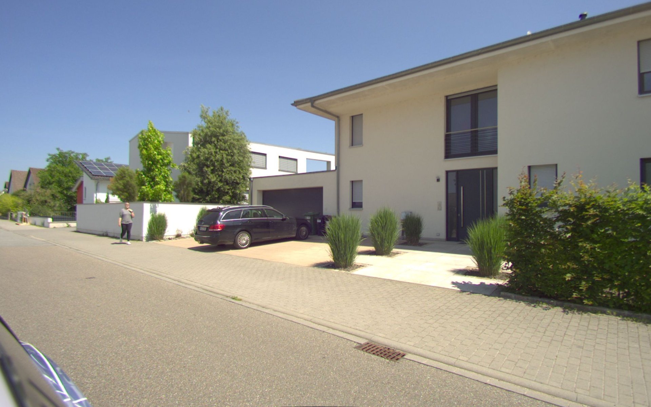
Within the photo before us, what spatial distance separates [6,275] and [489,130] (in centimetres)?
1392

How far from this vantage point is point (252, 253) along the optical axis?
438 inches

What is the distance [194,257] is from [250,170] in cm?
1066

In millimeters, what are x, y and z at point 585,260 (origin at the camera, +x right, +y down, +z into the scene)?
(4115, 880, 5254)

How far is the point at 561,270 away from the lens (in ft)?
17.8

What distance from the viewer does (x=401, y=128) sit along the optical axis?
530 inches

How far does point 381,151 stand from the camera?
14011mm

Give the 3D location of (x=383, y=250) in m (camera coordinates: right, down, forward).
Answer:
(1.85, 1.36, 9.86)

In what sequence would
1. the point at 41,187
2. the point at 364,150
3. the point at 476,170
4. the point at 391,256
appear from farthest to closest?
1. the point at 41,187
2. the point at 364,150
3. the point at 476,170
4. the point at 391,256

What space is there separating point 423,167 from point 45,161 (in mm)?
57260

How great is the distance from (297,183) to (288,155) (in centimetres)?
1086

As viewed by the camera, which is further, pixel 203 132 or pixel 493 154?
pixel 203 132

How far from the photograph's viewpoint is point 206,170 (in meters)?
18.4

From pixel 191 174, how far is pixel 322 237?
27.7 ft

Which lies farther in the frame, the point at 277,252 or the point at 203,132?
the point at 203,132

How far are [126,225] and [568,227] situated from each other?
15.0 meters

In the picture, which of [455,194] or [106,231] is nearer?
[455,194]

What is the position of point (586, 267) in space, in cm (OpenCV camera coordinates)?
(415, 99, 528)

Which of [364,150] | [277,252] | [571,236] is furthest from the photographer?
[364,150]

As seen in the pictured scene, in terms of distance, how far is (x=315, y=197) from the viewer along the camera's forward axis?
670 inches

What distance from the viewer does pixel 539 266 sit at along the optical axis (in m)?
5.65

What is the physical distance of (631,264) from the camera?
490 cm

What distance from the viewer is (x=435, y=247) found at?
427 inches
